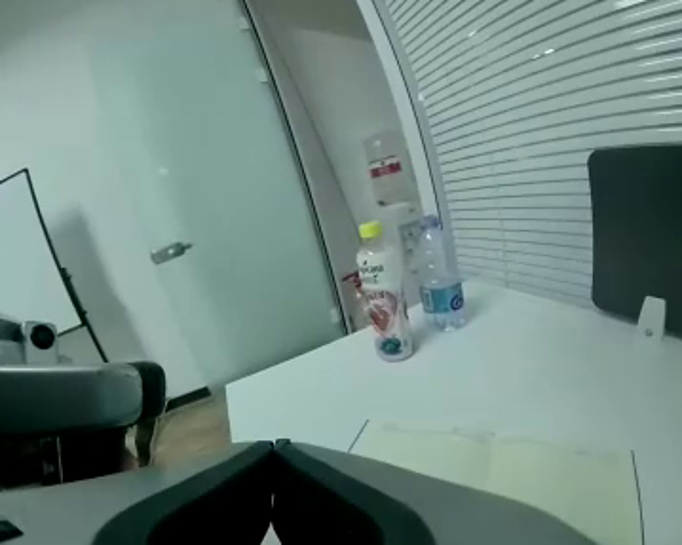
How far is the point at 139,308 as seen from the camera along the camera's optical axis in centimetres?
142.2

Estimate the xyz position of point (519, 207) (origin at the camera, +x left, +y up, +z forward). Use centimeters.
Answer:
(-35.4, 12.8, 54.3)

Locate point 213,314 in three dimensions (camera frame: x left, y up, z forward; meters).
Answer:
(0.678, -0.223, 1.424)

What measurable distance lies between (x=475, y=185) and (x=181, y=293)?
1371 millimetres

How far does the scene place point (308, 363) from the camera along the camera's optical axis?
1.650 feet

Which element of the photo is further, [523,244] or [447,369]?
[523,244]

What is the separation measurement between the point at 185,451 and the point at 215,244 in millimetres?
1149

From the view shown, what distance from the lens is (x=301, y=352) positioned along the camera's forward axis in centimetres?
166.2

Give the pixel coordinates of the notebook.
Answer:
[523,468]

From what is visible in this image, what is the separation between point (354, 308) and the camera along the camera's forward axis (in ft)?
5.861

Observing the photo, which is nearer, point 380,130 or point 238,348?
point 238,348

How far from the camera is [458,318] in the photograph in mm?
493

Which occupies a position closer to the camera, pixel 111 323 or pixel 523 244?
pixel 523 244

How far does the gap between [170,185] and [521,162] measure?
1.430 metres

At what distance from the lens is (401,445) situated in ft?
0.962

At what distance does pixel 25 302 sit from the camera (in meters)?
0.908

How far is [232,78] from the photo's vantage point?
1318 mm

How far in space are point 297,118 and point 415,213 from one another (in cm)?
95.3
